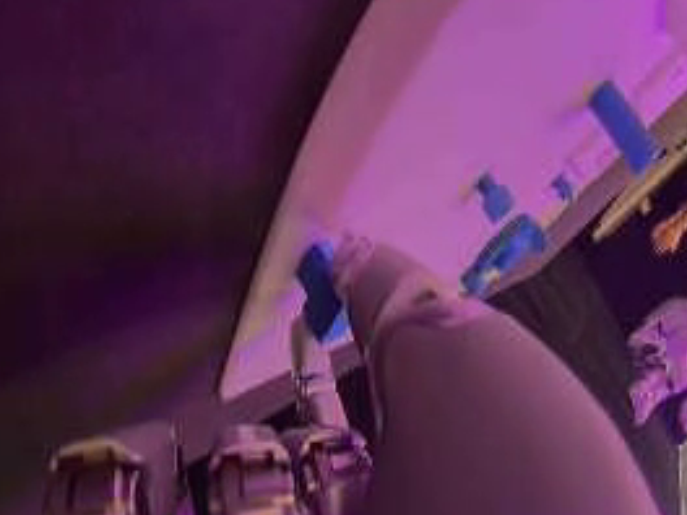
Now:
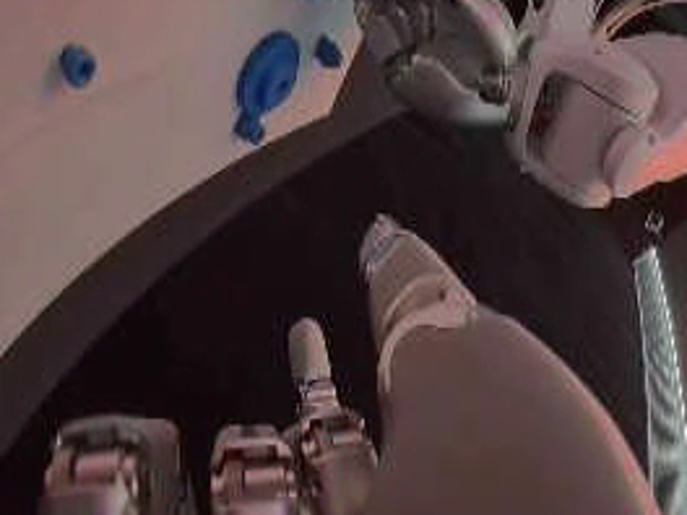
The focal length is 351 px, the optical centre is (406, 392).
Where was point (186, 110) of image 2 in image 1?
[457, 252]
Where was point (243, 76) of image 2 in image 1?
[494, 239]
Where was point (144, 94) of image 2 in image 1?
[457, 229]
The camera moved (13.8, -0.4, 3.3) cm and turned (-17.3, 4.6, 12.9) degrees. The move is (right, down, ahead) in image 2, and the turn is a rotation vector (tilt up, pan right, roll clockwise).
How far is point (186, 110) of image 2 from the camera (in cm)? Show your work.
Match in image 1: (457, 252)
Lens distortion: too large to triangulate
Estimated depth: about 17.6 cm
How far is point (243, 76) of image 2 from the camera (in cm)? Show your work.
Match in image 1: (494, 239)
Lens distortion: too large to triangulate
Estimated depth: about 20.0 cm
